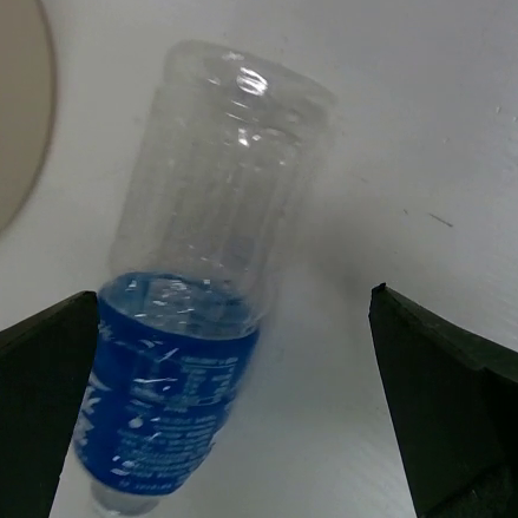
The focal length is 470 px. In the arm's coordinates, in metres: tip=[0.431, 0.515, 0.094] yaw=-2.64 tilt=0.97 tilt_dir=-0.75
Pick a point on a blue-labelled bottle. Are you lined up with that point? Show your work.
Blue-labelled bottle: at (236, 137)
Spot straight below the gripper: (292, 286)
Offset right in the picture ≈ -0.024 m
Offset up in the picture ≈ 0.066 m
Picture right, in the arm's axes = (cos(yaw), sin(yaw)) = (cos(-2.64), sin(-2.64)) = (-0.877, -0.481)
Picture up, in the arm's axes = (-sin(yaw), cos(yaw)) = (0.481, -0.877)
Move = offset right × picture right + offset up × picture up = -0.024 × (-0.877, -0.481) + 0.066 × (0.481, -0.877) = (0.053, -0.046) m
Target = tip + move = (0.431, 0.515) + (0.053, -0.046) = (0.484, 0.469) m
Distance to move = √(0.053² + (-0.046)²) = 0.070 m
Lined up (within 0.02 m)? 0.070 ≥ 0.02, so no
